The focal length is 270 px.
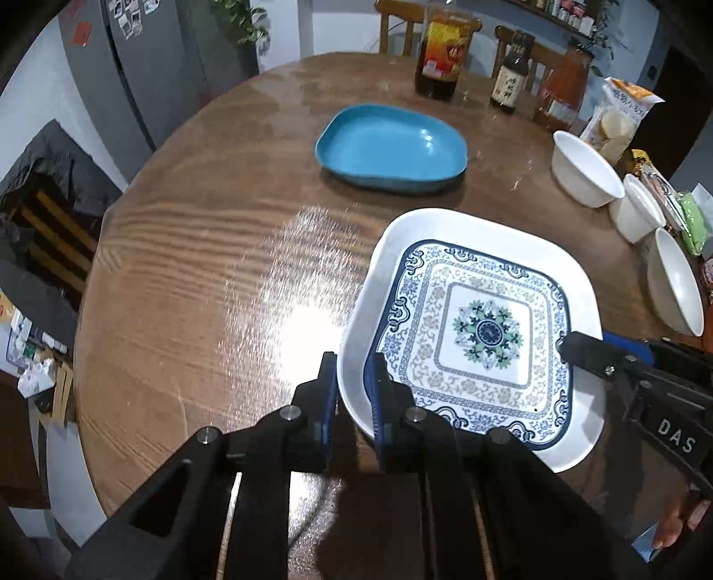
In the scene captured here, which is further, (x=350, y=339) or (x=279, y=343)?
(x=279, y=343)

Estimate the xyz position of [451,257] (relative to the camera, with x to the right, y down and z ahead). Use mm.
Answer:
(59, -22, 164)

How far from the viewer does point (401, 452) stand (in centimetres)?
6.7

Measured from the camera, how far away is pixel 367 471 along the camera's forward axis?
128mm

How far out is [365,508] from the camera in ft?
0.385

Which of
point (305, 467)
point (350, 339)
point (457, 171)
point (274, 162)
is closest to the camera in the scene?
point (305, 467)

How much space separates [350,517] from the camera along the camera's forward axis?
0.375 feet

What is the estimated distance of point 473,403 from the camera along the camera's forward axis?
12.2 cm

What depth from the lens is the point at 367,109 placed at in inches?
9.42

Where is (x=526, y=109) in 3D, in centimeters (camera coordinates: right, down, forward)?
(31.6, -34.2, 35.5)

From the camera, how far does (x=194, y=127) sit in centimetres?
27.8

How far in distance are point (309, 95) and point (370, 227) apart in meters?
0.263

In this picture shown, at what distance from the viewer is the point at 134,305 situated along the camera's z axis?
164 mm

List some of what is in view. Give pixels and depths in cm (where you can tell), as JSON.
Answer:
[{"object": "blue teardrop dish", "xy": [392, 150], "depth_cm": 24.0}, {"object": "grey fridge", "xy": [134, 67]}]

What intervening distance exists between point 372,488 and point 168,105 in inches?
53.45

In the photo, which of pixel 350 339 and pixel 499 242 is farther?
pixel 499 242

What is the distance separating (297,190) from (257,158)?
7.1cm

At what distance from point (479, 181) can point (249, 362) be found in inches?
9.90
